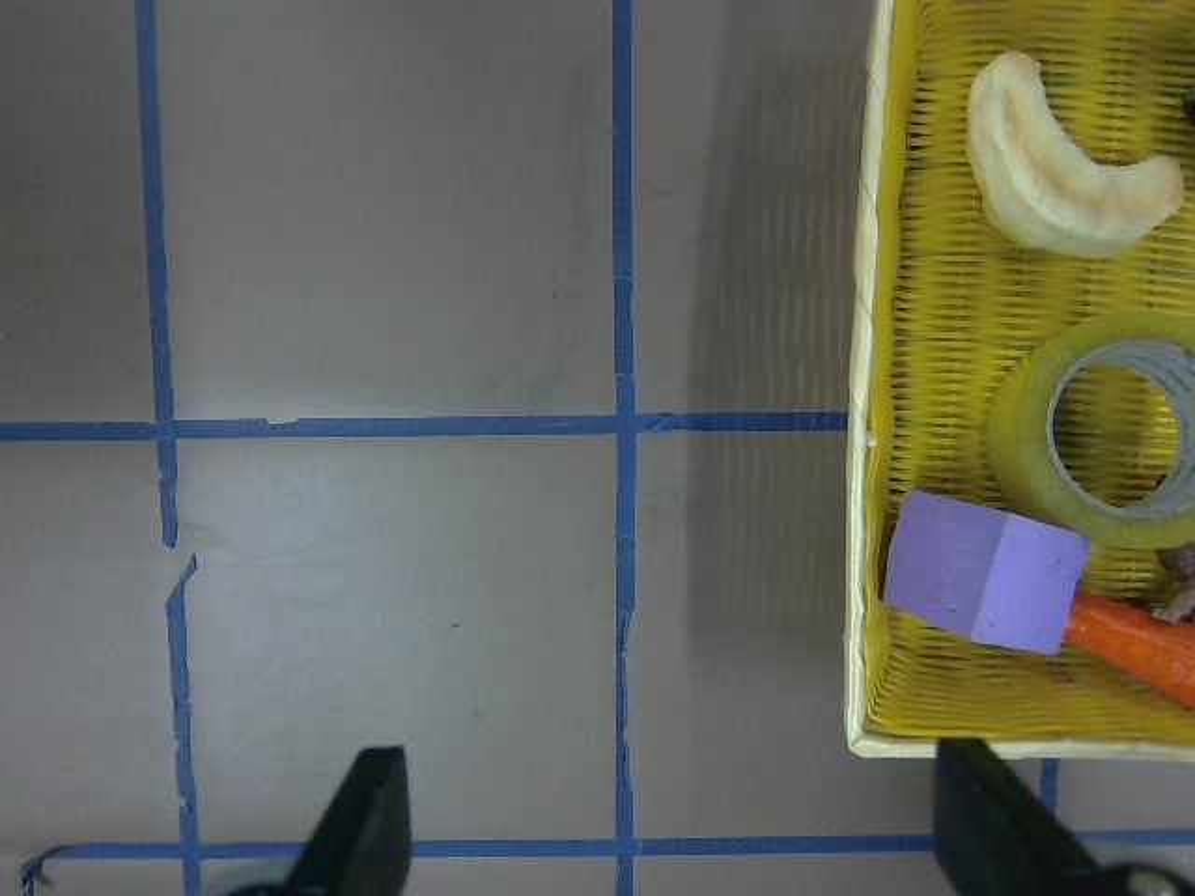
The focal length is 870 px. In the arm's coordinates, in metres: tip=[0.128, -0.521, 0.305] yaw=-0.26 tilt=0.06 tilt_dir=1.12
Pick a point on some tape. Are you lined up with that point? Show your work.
Tape: pixel (1151, 344)
Spot straight below the gripper: (622, 534)
Gap right in the image ≈ 0.245 m
Gap up in the image ≈ 0.092 m
Image right, in the arm's axes = (cos(yaw), sin(yaw)) = (cos(-0.26), sin(-0.26)) = (0.966, -0.257)
Image up, in the arm's axes = (-sin(yaw), cos(yaw)) = (0.257, 0.966)
Move = gap right × image right + gap up × image up = 0.245 × (0.966, -0.257) + 0.092 × (0.257, 0.966) = (0.260, 0.026) m
New position = tip + move = (0.128, -0.521) + (0.260, 0.026) = (0.388, -0.495) m
Length of the move = √(0.260² + 0.026²) = 0.261 m
Lined up (within 0.02 m)? 0.261 ≥ 0.02, so no
